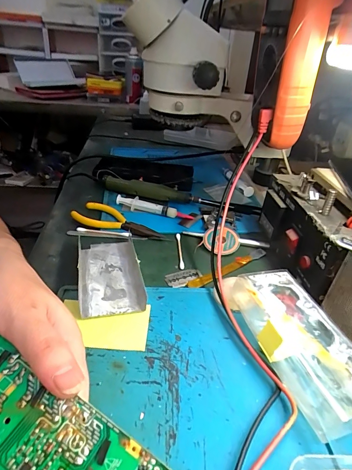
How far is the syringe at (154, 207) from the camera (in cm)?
45.8
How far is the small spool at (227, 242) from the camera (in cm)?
40.1
